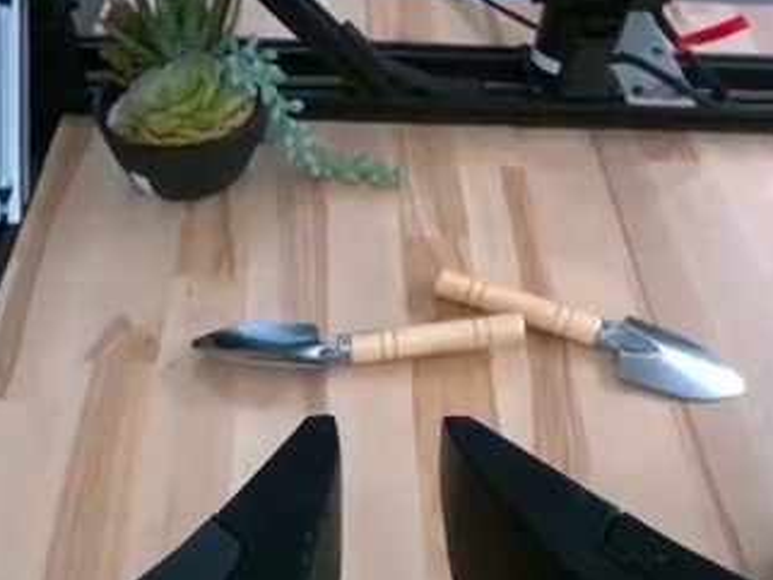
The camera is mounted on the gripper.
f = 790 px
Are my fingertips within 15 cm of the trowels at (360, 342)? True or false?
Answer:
false
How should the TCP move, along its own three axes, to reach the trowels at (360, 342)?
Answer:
right 0.4 cm; down 9.8 cm; forward 28.7 cm
